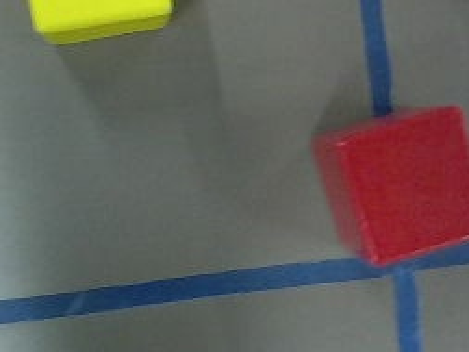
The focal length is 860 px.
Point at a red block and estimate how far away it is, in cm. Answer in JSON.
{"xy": [403, 180], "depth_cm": 31.1}
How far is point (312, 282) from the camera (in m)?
0.360
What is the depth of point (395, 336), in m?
0.363
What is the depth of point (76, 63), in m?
0.353
